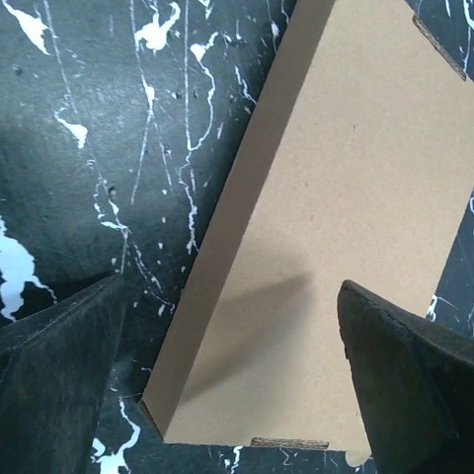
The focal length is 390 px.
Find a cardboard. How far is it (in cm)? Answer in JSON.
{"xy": [350, 185], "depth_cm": 16.4}
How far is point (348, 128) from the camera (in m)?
0.16
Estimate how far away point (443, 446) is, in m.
0.07
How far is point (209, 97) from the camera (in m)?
0.16
